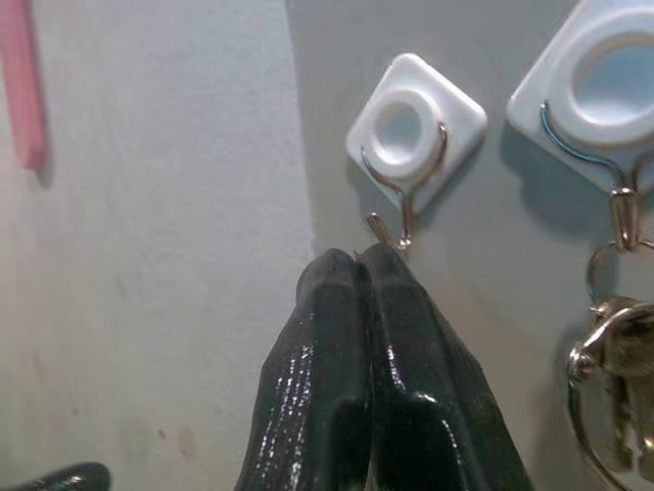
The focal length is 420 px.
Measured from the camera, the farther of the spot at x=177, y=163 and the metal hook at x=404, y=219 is the spot at x=177, y=163.
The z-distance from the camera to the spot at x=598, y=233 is 100 mm.
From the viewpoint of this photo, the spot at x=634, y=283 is 95 mm away.
